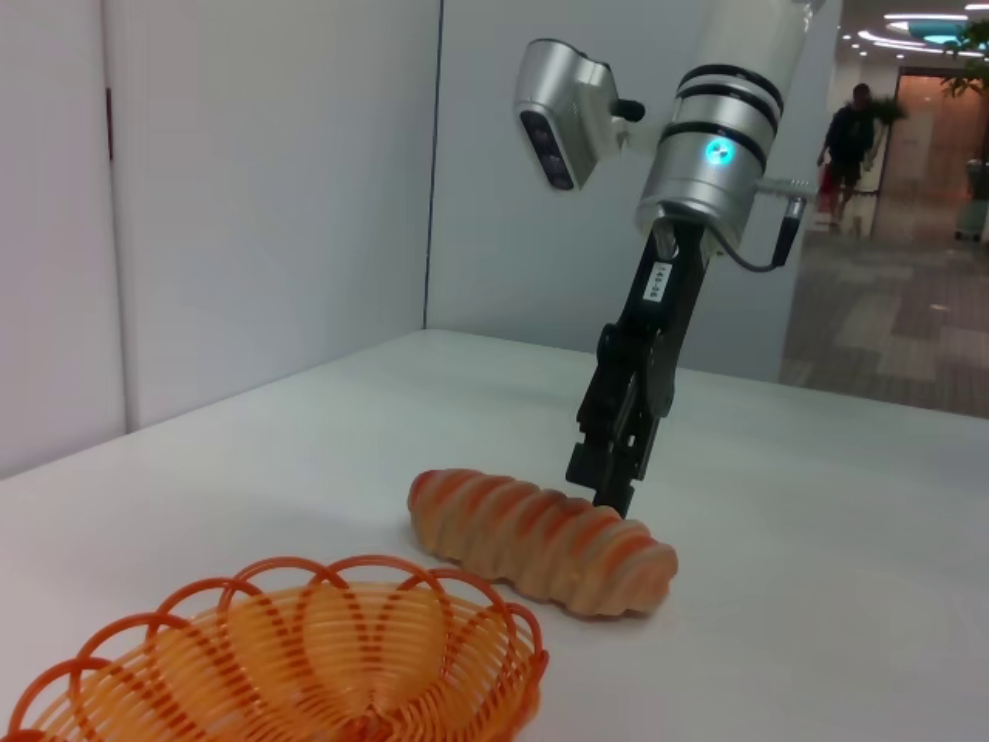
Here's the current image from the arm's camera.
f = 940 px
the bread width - 5 cm
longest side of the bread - 13 cm
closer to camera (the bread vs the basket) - the basket
